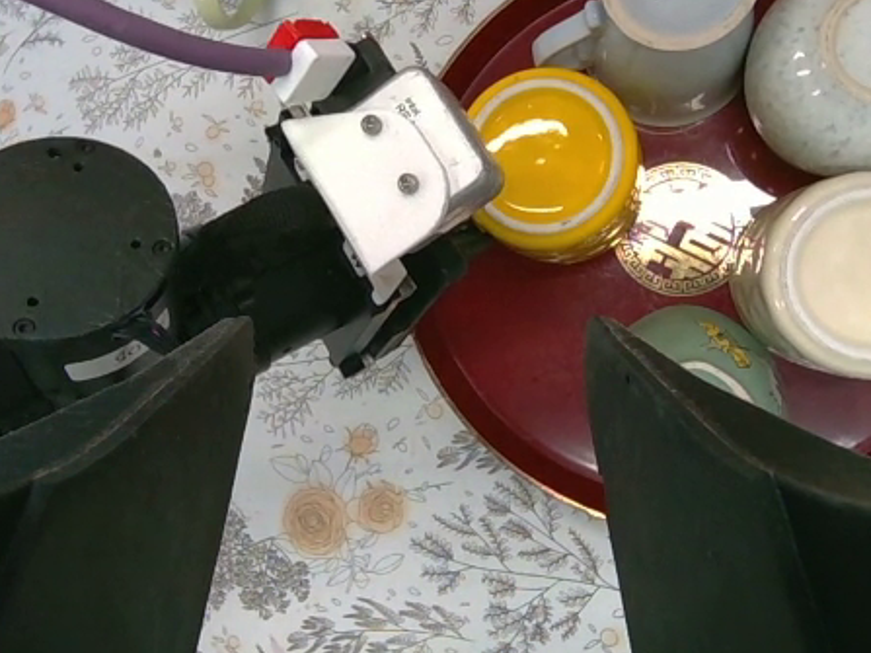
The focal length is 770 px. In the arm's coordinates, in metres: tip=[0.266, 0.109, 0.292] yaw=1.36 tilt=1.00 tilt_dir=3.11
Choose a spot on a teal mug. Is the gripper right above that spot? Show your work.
Teal mug: at (702, 340)
Spot straight below the gripper: (561, 321)
Error right in the image: about 0.069 m
Error up in the image: about -0.009 m
Image right, in the arm's axes = (cos(yaw), sin(yaw)) = (cos(1.36), sin(1.36)) = (0.209, 0.978)
Image up, in the arm's axes = (-sin(yaw), cos(yaw)) = (-0.978, 0.209)
Move = error right * image right + error up * image up = 0.069 * (0.209, 0.978) + (-0.009) * (-0.978, 0.209) = (0.023, 0.066) m
New position = tip + move = (0.266, 0.109) + (0.023, 0.066) = (0.289, 0.175) m
Distance to move = sqrt(0.023^2 + 0.066^2) = 0.070 m
Lined up (within 0.02 m)? 0.070 >= 0.02, so no
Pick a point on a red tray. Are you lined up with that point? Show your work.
Red tray: at (503, 336)
Spot straight below the gripper: (561, 321)
Error right in the image: about -0.032 m
Error up in the image: about -0.009 m
Image right, in the arm's axes = (cos(yaw), sin(yaw)) = (cos(1.36), sin(1.36)) = (0.209, 0.978)
Image up, in the arm's axes = (-sin(yaw), cos(yaw)) = (-0.978, 0.209)
Move = error right * image right + error up * image up = -0.032 * (0.209, 0.978) + (-0.009) * (-0.978, 0.209) = (0.002, -0.033) m
New position = tip + move = (0.266, 0.109) + (0.002, -0.033) = (0.268, 0.076) m
Distance to move = sqrt(0.002^2 + (-0.033)^2) = 0.033 m
Lined up (within 0.02 m)? 0.033 >= 0.02, so no
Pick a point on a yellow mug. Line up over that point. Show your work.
Yellow mug: at (560, 131)
Spot straight below the gripper: (561, 321)
Error right in the image: about 0.010 m
Error up in the image: about 0.083 m
Image right, in the arm's axes = (cos(yaw), sin(yaw)) = (cos(1.36), sin(1.36)) = (0.209, 0.978)
Image up, in the arm's axes = (-sin(yaw), cos(yaw)) = (-0.978, 0.209)
Move = error right * image right + error up * image up = 0.010 * (0.209, 0.978) + 0.083 * (-0.978, 0.209) = (-0.079, 0.027) m
New position = tip + move = (0.266, 0.109) + (-0.079, 0.027) = (0.187, 0.136) m
Distance to move = sqrt((-0.079)^2 + 0.027^2) = 0.083 m
Lined up before moving (within 0.02 m)? 0.083 >= 0.02, so no
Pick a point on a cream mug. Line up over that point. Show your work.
Cream mug: at (663, 34)
Spot straight below the gripper: (561, 321)
Error right in the image: about 0.054 m
Error up in the image: about 0.120 m
Image right, in the arm's axes = (cos(yaw), sin(yaw)) = (cos(1.36), sin(1.36)) = (0.209, 0.978)
Image up, in the arm's axes = (-sin(yaw), cos(yaw)) = (-0.978, 0.209)
Move = error right * image right + error up * image up = 0.054 * (0.209, 0.978) + 0.120 * (-0.978, 0.209) = (-0.106, 0.078) m
New position = tip + move = (0.266, 0.109) + (-0.106, 0.078) = (0.160, 0.187) m
Distance to move = sqrt((-0.106)^2 + 0.078^2) = 0.132 m
Lined up before moving (within 0.02 m)? 0.132 >= 0.02, so no
